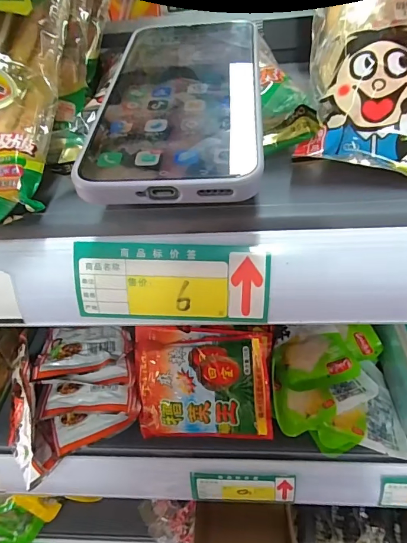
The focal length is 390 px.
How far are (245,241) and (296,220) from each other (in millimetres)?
29

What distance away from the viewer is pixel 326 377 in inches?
14.10

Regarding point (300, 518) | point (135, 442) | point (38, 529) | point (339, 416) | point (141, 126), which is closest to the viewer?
point (141, 126)

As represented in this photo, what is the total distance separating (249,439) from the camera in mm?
362

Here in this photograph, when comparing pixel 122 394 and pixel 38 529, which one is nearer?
pixel 122 394

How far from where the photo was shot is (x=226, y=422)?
14.27 inches

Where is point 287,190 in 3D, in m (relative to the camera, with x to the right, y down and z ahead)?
(0.042, -0.040, 0.197)

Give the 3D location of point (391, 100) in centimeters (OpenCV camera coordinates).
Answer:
(9.3, -8.4, 19.4)

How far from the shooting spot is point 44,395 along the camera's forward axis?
388 mm

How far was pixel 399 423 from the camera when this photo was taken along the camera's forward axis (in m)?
0.351

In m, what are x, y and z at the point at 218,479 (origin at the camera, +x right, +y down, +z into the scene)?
(0.013, 0.185, 0.351)

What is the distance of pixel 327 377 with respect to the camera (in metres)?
0.359

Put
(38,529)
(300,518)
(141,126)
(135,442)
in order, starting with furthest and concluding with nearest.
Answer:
1. (38,529)
2. (300,518)
3. (135,442)
4. (141,126)

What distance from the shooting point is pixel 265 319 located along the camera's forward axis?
186mm

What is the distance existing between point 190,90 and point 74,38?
0.160 metres

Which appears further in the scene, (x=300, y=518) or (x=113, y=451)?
(x=300, y=518)

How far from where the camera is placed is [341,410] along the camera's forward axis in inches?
13.32

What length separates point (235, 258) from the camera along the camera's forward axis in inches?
6.93

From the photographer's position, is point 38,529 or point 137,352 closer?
point 137,352

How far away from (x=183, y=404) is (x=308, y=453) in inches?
4.70

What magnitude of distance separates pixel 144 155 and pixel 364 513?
1.830ft

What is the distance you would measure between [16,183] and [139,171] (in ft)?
0.231

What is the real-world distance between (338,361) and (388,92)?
248 millimetres
